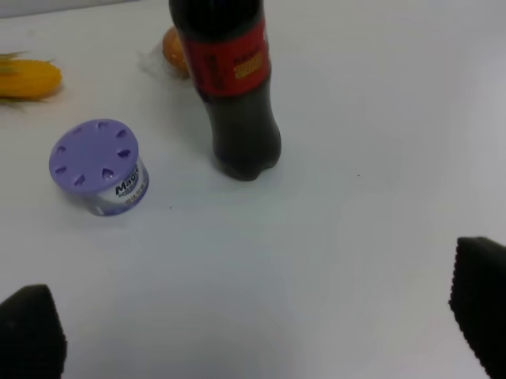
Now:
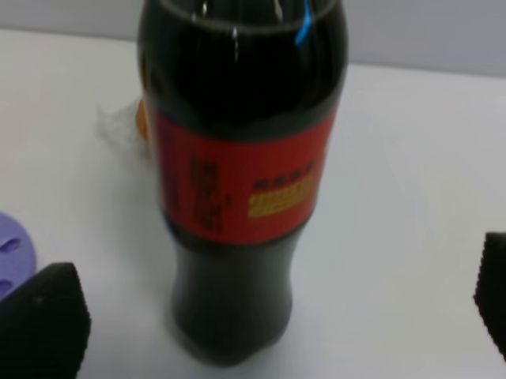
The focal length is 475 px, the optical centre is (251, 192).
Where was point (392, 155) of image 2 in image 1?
[382, 35]
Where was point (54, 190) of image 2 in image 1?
[157, 95]
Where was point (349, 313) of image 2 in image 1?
[347, 140]
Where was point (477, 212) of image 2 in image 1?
[441, 66]
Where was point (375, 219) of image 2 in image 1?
[367, 82]
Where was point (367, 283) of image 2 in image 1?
[360, 122]
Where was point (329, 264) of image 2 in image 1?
[335, 114]
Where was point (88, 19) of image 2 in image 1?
out of view
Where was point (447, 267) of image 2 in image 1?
[414, 105]
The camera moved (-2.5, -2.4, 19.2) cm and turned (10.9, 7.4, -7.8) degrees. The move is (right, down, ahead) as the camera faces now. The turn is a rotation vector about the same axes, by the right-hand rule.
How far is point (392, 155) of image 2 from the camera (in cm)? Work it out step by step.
Match in image 1: (382, 35)
Lens distortion: small
Without the rotation = (382, 35) rotated by (-10.9, -7.4, 7.8) degrees = (327, 147)
Parallax in x = 327 - 392 = -65 px
Pixels from centre = 327 - 251 = 76 px
Depth = (focal length * move right - pixels from centre * move ahead) / parallax = (475 * (-2.5) - 76 * 19.2) / (-65) = (-1187.5 - 1459.2) / (-65) = -2646.7 / (-65) = 40.7 cm
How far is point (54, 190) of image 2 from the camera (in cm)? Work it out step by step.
Match in image 1: (157, 95)
Lens distortion: small
Without the rotation = (157, 95) rotated by (-10.9, -7.4, 7.8) degrees = (102, 169)
Parallax in x = 102 - 54 = 48 px
Pixels from centre = 102 - 251 = -149 px
Depth = (focal length * move right - pixels from centre * move ahead) / parallax = (475 * (-2.5) - (-149) * 19.2) / 48 = (-1187.5 - (-2860.8)) / 48 = 1673.3 / 48 = 34.9 cm
